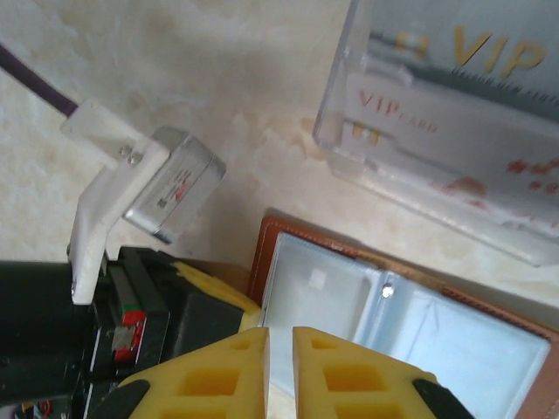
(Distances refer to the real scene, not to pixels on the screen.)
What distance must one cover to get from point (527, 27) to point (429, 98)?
1.22 inches

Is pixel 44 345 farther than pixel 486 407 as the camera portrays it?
No

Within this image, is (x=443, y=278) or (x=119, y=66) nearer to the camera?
(x=443, y=278)

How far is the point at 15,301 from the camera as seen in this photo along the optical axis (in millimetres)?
124

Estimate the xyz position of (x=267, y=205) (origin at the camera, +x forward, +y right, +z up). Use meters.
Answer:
(0.203, -0.007, 0.005)

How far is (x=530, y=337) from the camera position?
0.466 ft

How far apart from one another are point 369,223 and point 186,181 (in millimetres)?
95

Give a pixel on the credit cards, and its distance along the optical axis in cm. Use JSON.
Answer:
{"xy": [462, 105], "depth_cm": 11.3}

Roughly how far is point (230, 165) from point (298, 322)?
0.101m

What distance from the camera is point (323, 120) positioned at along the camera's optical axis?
0.147m

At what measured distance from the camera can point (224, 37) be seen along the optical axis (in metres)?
0.197

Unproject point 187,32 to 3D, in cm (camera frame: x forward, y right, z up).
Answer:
(20.8, -5.6, 11.0)

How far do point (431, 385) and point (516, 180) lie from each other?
0.092 metres

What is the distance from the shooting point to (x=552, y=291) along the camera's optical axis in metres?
0.146

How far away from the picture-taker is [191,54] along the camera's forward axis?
20.9 centimetres

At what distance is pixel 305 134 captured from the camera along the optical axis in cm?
18.5

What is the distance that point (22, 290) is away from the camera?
127 millimetres

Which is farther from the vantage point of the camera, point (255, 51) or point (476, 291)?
point (255, 51)
